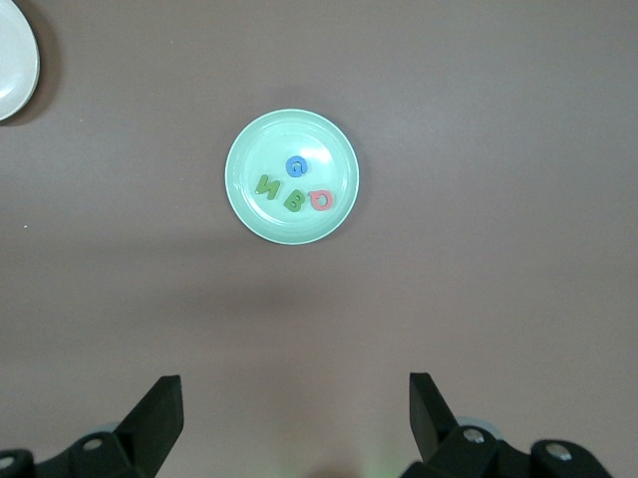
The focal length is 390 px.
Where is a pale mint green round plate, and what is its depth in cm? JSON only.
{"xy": [291, 164], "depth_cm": 58.7}
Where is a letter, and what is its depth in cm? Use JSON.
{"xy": [264, 186], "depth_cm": 59.1}
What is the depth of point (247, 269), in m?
0.619
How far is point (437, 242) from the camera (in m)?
0.605
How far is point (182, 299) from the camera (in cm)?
62.9
